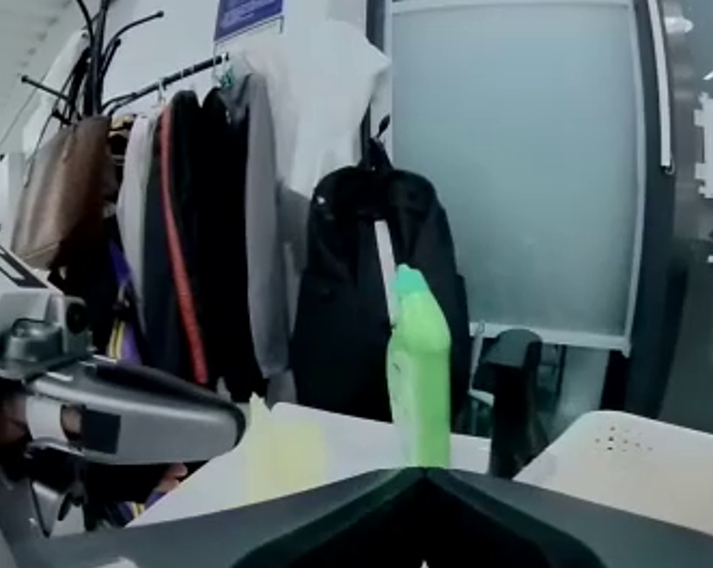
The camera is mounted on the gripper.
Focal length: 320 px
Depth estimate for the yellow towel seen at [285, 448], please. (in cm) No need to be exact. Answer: about 41 centimeters
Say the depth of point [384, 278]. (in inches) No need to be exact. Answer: about 24 inches
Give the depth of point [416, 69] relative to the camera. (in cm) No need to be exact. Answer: about 106 centimeters
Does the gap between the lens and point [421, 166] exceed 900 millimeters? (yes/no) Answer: yes
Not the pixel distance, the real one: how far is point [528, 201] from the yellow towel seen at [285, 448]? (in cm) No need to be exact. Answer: about 100 centimeters
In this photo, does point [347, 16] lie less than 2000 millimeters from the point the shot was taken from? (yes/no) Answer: yes
